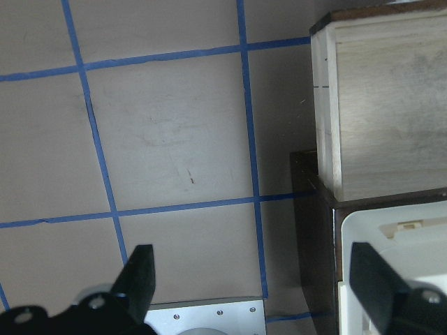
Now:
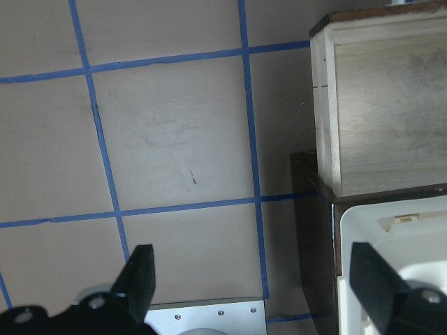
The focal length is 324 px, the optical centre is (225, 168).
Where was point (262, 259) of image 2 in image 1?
[261, 259]
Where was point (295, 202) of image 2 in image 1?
[294, 201]
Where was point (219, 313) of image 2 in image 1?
[218, 312]
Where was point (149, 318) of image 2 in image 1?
[148, 318]
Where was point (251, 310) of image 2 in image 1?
[250, 309]
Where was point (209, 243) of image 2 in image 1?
[208, 243]
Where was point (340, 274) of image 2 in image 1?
[341, 280]
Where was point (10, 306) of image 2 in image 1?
[7, 308]
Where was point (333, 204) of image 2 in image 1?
[334, 209]
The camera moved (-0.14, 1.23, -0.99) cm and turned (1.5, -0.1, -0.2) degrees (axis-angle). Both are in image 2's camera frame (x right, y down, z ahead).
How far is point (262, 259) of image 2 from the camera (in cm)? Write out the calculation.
In image 1: (261, 259)
Lens distortion: small
Without the rotation = (261, 259) rotated by (-1.5, 0.1, 0.2) degrees = (262, 268)
Parallax in y = 268 - 259 = 9 px, too small to triangulate
Estimated depth: about 55.8 cm
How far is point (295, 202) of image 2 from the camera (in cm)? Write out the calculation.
In image 1: (294, 201)
Lens distortion: small
Without the rotation = (294, 201) rotated by (-1.5, 0.1, 0.2) degrees = (295, 210)
Parallax in y = 210 - 202 = 8 px, too small to triangulate
Estimated depth: about 52.5 cm
